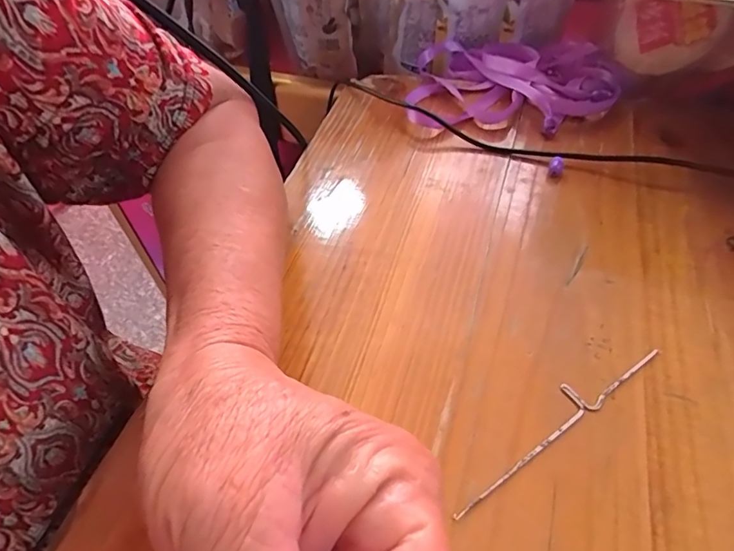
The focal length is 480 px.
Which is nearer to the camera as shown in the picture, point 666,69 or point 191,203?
point 191,203

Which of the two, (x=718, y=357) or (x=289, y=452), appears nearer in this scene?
(x=289, y=452)

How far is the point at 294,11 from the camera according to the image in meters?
0.46

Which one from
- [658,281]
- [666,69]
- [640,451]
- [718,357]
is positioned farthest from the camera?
[666,69]

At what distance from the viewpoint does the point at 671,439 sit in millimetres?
201

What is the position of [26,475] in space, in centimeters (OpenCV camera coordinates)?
(-15.6, 9.1, 21.8)

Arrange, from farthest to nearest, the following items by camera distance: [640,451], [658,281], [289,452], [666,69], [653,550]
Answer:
[666,69]
[658,281]
[640,451]
[653,550]
[289,452]

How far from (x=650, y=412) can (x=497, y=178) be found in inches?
6.46

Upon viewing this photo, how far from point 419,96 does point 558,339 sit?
9.44 inches

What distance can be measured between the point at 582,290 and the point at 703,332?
0.186 ft

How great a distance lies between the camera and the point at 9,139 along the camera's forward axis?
0.20 m

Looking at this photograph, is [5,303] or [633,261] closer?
[5,303]

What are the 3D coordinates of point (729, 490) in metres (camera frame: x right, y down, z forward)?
(0.141, 0.084, 0.187)

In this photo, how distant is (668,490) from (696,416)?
0.04 metres

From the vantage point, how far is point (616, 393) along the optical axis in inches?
8.44

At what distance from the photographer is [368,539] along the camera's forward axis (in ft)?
0.34

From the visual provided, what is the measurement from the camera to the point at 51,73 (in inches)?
7.68

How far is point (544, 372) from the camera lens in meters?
0.22

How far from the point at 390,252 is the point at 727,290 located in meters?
0.17

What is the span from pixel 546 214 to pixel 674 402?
4.96 inches

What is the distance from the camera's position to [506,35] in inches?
16.48

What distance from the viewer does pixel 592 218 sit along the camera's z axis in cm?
29.2

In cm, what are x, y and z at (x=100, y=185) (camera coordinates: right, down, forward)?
(-13.9, -4.7, 25.2)
